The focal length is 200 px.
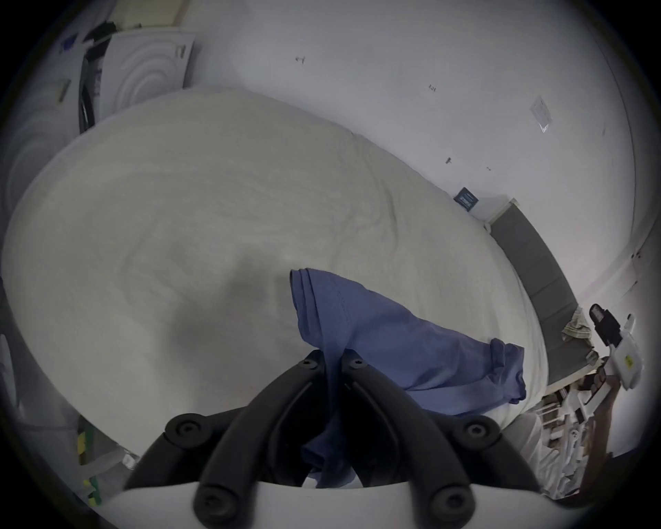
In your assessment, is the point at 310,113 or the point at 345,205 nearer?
the point at 345,205

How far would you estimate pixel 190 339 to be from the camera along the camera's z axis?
5.84 inches

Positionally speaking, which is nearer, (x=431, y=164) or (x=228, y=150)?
(x=228, y=150)

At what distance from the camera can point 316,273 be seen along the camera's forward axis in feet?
0.444

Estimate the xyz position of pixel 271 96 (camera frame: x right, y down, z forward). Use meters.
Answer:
(-0.310, -0.884, 0.748)

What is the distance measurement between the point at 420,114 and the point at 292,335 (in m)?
1.154

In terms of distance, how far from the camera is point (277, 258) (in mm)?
243

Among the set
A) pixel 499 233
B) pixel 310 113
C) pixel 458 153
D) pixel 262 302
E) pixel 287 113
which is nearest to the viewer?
pixel 262 302

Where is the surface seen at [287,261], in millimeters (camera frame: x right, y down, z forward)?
(-55, -5, 247)

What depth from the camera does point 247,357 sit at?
167 mm

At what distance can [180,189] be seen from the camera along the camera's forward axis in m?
0.222

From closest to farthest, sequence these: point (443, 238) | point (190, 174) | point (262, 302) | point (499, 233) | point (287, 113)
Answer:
point (262, 302) → point (190, 174) → point (443, 238) → point (287, 113) → point (499, 233)

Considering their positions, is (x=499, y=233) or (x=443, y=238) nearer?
(x=443, y=238)

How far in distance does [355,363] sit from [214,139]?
472 millimetres

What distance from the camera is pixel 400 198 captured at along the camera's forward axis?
53.8 centimetres

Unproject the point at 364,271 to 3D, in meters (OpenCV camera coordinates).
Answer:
(0.051, 0.010, 0.299)

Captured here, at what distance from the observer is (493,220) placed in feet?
3.558

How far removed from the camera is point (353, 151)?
615 mm

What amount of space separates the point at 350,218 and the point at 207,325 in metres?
0.291

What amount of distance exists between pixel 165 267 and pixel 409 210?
1.838ft

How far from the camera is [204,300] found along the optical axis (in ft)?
0.571

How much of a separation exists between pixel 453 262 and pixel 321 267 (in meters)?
0.422

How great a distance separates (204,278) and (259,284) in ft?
0.210
